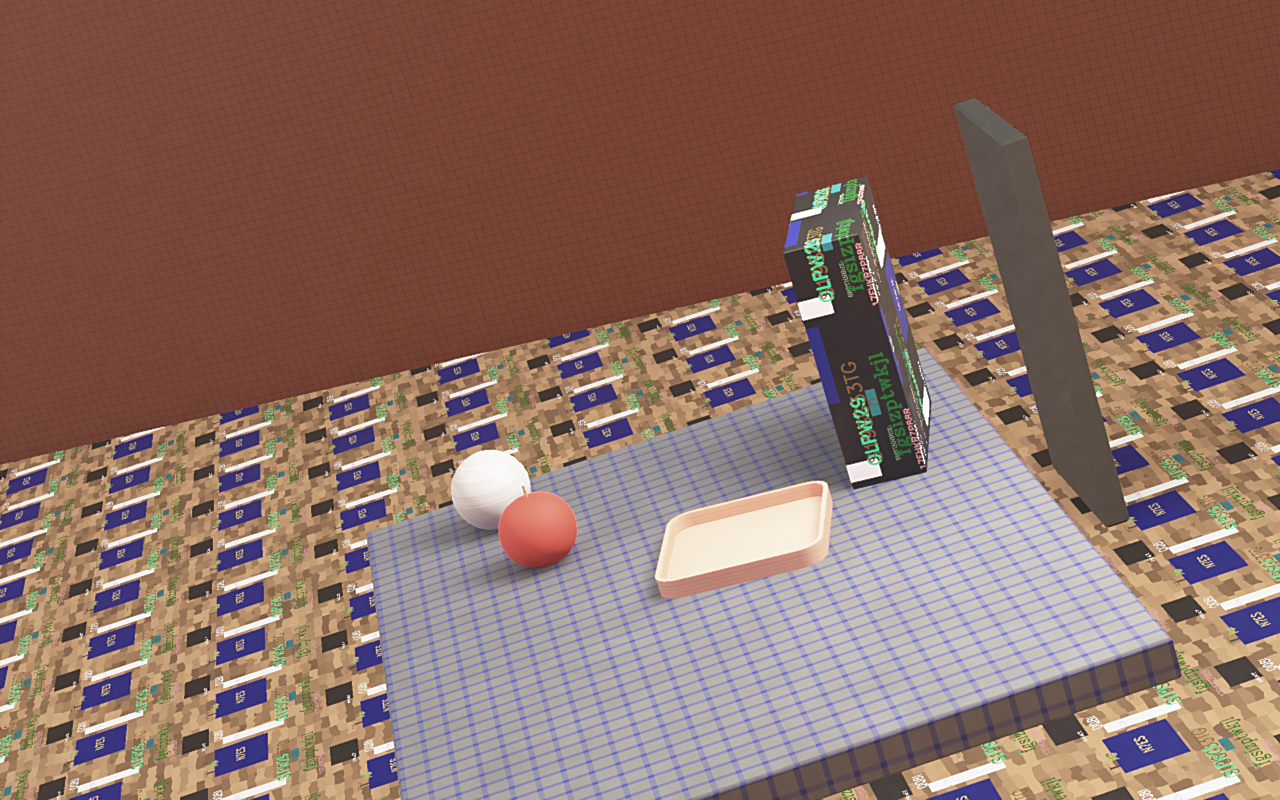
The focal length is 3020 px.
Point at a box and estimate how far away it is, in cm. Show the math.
Position in the image: (859, 333)
Opposite edges: (817, 189), (900, 478)
Apparent size = sqrt((900 - 817)^2 + (478 - 189)^2) = 301 px
Real size: about 24.8 cm
Distance = focal length * real size / apparent size = 3020 * 24.8 / 301 = 248.8 cm
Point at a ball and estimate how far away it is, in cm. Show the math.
Position in the image: (487, 487)
Opposite edges: (461, 515), (514, 458)
Apparent size = sqrt((514 - 461)^2 + (515 - 458)^2) = 78 px
Real size: about 6.5 cm
Distance = focal length * real size / apparent size = 3020 * 6.5 / 78 = 251.7 cm
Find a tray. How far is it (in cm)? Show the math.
Position in the image: (745, 540)
Opposite edges: (659, 560), (830, 519)
Apparent size = sqrt((830 - 659)^2 + (560 - 519)^2) = 176 px
Real size: about 14.1 cm
Distance = focal length * real size / apparent size = 3020 * 14.1 / 176 = 241.9 cm
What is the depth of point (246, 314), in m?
5.476
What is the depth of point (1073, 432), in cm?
383.2
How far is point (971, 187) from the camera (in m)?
5.140
